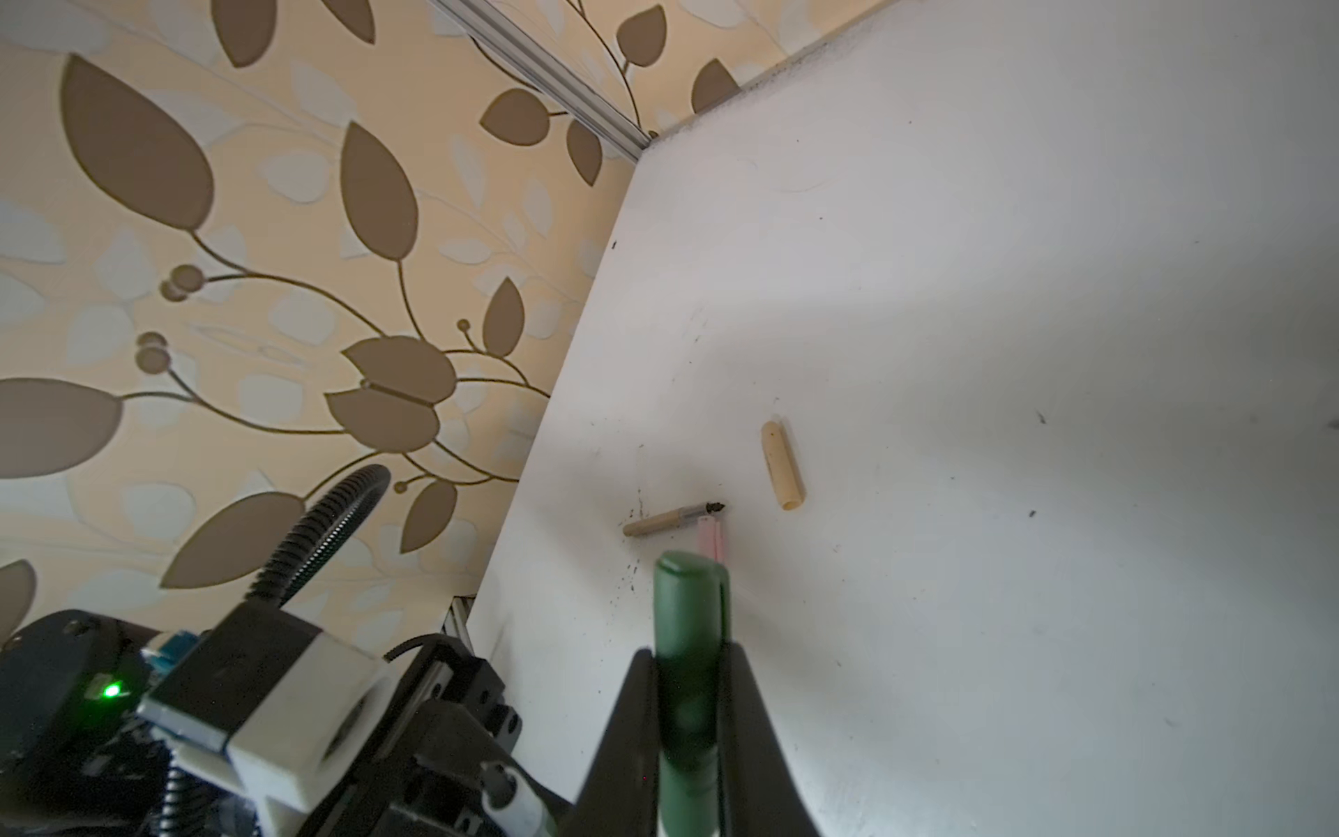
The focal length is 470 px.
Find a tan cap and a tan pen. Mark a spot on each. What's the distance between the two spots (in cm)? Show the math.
Tan cap: pixel (784, 469), depth: about 29.7 cm
Tan pen: pixel (671, 520), depth: about 37.1 cm
Difference across the image: about 8.8 cm
Depth difference = 37.1 - 29.7 = 7.4 cm
Distance = sqrt(difference across the image^2 + depth difference^2) = sqrt(8.8^2 + 7.4^2) = 11.5 cm
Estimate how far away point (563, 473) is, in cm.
57.0
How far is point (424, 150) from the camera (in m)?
0.62
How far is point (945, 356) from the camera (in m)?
0.25
